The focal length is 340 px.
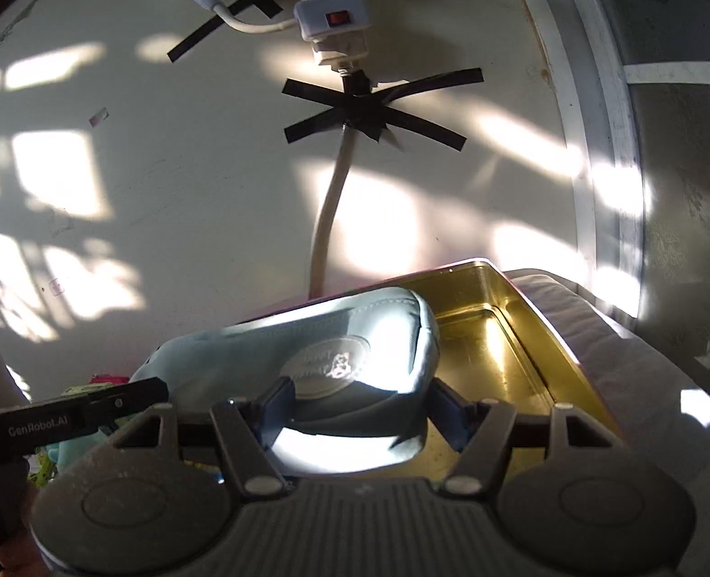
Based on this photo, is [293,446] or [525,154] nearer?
[293,446]

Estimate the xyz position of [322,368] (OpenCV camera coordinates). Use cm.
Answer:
(-1.4, 3.4, 14.3)

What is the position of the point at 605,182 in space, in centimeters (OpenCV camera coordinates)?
(31.5, -13.9, 32.6)

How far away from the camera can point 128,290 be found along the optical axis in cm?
38.5

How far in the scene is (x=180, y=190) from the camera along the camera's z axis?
1.138 ft

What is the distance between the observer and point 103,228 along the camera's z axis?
351mm

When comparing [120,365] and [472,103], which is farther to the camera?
[120,365]

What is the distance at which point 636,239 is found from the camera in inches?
12.50

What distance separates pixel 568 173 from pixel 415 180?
0.709 feet

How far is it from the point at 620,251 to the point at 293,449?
0.465 metres

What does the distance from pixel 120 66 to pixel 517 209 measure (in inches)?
21.15

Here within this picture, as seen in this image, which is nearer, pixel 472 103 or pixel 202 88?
pixel 202 88

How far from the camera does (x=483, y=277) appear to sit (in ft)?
1.116

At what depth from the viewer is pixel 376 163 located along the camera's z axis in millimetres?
354

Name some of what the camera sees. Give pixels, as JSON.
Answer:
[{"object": "smooth white plastic cable", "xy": [329, 206]}, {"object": "tin", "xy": [491, 356]}]

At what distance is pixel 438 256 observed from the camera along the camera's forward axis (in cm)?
39.9

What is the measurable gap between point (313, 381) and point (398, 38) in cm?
36.5

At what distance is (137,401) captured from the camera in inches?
5.70
